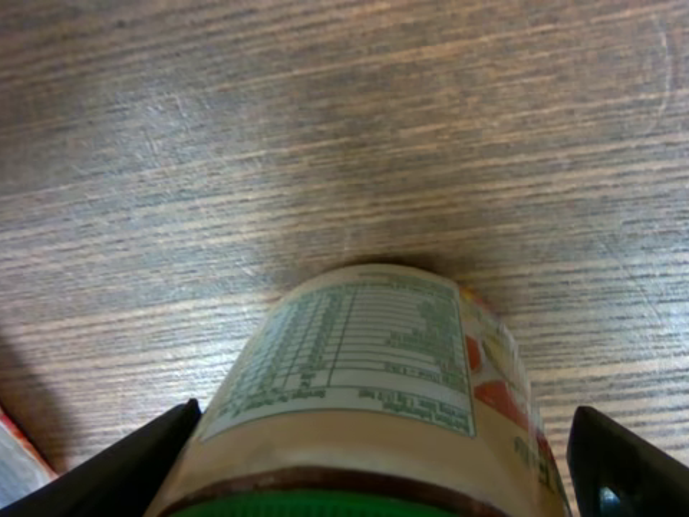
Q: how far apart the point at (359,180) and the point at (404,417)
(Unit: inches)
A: Roughly 2 in in a straight line.
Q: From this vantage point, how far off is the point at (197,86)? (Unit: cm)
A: The camera is 10 cm from the point at (197,86).
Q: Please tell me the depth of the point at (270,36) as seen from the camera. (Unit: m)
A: Somewhere near 0.09 m.
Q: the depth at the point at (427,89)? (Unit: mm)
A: 90 mm or so.
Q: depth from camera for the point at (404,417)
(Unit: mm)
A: Roughly 63 mm from the viewpoint.
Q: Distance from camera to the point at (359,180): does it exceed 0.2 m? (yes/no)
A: No
